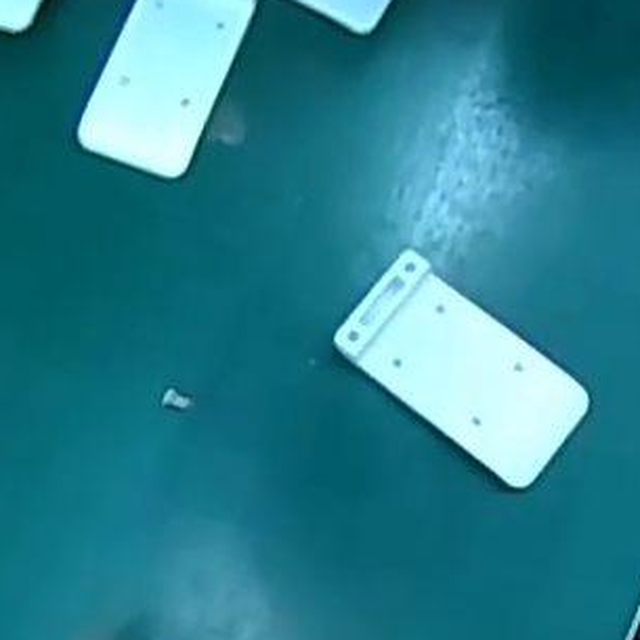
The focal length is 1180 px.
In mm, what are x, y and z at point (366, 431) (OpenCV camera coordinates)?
(11, 27, 286)

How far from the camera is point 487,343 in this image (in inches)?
10.77

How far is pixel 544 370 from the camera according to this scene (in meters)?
0.272

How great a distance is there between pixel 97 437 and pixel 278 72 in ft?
0.326

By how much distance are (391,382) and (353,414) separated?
17mm

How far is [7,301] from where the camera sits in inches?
11.04

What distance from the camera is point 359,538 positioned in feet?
0.931

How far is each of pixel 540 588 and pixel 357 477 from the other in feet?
0.163

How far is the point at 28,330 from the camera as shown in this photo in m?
0.280

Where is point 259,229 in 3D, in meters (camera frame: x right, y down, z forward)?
(-0.015, -0.022, 0.288)

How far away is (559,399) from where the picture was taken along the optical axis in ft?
0.889

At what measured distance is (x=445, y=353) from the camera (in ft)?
0.898

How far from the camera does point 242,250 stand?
0.287 metres

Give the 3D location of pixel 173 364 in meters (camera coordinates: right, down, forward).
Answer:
(-0.035, 0.011, 0.284)

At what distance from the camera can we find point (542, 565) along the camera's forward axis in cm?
27.9

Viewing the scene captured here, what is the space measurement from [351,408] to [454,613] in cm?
5.4

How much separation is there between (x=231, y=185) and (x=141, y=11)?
0.049m
